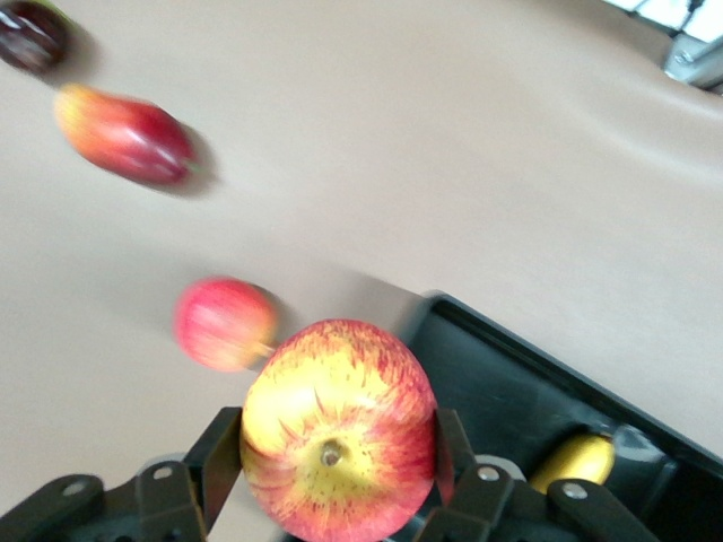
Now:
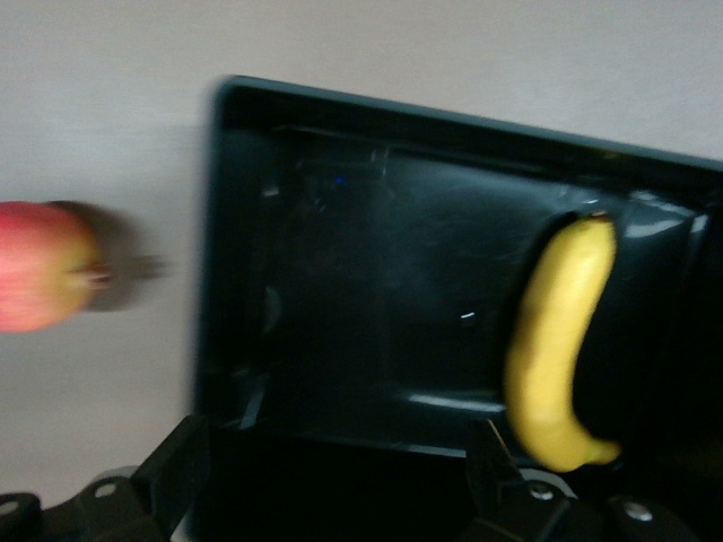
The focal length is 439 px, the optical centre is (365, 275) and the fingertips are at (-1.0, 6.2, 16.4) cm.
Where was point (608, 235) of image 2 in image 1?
[608, 452]
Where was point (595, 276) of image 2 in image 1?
[596, 476]
